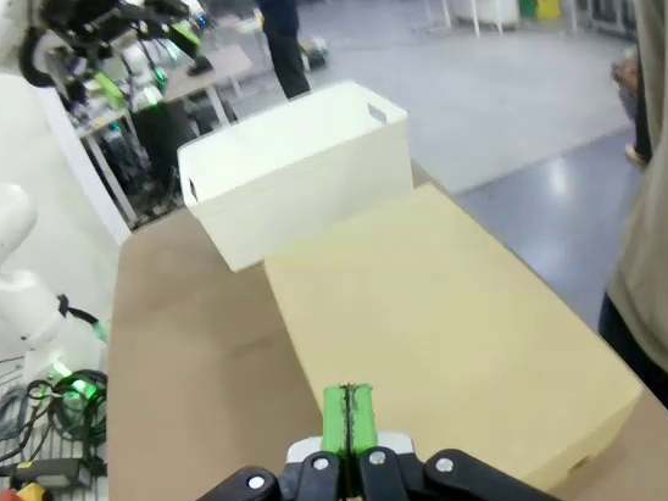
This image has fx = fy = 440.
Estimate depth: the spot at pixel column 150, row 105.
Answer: ~2.72 m
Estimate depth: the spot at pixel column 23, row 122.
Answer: ~1.30 m
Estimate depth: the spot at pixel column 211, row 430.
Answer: ~0.47 m
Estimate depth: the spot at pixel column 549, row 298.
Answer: ~0.34 m
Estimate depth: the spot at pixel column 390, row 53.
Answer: ~4.60 m
